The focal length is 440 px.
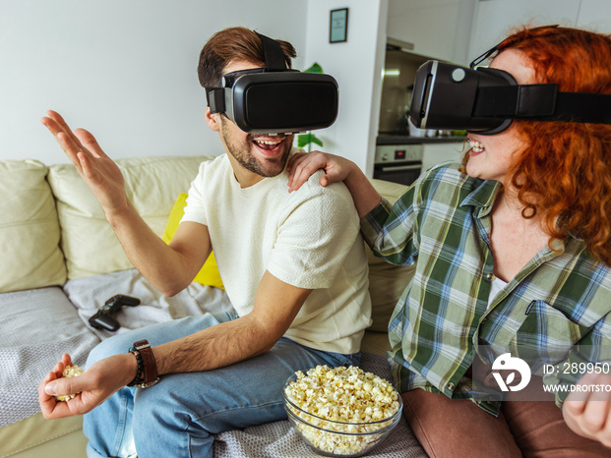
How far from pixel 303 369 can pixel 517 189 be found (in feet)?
1.98

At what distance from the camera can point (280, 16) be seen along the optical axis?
298cm

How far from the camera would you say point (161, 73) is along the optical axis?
2.52m

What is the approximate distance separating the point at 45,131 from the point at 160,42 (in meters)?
0.78

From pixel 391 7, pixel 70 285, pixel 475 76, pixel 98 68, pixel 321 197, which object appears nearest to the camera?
pixel 475 76

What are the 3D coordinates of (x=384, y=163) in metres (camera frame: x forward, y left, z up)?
(3.29, -0.59, 0.49)

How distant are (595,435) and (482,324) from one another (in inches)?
23.3

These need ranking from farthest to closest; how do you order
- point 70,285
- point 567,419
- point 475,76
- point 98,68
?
point 98,68, point 70,285, point 475,76, point 567,419

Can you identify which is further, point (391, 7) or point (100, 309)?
point (391, 7)

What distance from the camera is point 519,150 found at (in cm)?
79

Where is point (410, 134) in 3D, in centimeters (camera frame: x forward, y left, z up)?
(389, -94, 85)

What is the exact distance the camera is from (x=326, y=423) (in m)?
0.77

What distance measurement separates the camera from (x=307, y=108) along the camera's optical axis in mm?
749

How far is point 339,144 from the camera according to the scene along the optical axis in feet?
10.5

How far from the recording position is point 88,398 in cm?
79

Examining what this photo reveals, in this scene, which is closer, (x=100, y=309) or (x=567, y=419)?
(x=567, y=419)

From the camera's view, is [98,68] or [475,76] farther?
[98,68]

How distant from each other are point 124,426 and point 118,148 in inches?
70.6

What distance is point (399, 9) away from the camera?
328 cm

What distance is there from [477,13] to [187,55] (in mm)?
2808

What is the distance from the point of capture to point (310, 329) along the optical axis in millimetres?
1065

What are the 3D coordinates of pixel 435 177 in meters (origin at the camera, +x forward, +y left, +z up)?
(1.04, -0.31, 0.12)

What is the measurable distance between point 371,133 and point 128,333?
2.29m
